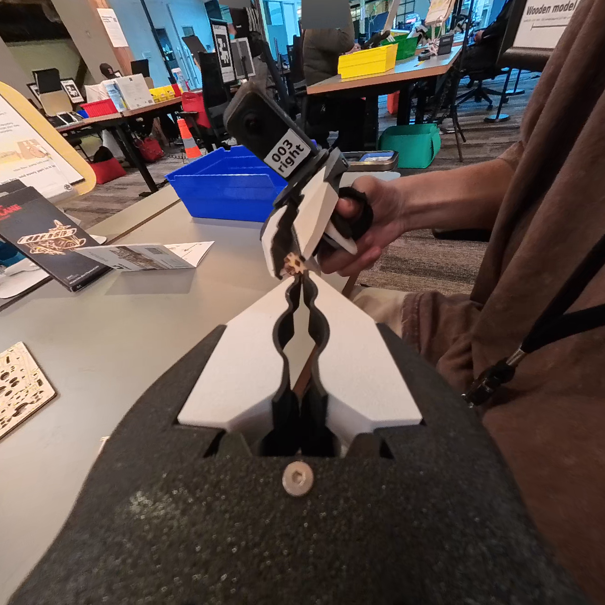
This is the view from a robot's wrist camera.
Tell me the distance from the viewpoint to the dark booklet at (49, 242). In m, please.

Around 0.450m.

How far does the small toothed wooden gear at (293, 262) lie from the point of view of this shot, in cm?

I'd say 14.8cm.

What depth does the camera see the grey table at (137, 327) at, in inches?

Roughly 14.5in.

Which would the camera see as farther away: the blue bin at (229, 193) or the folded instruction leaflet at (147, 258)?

The blue bin is farther.

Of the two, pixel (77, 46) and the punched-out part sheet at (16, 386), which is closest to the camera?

The punched-out part sheet at (16, 386).

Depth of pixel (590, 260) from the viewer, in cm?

Around 16.3cm.

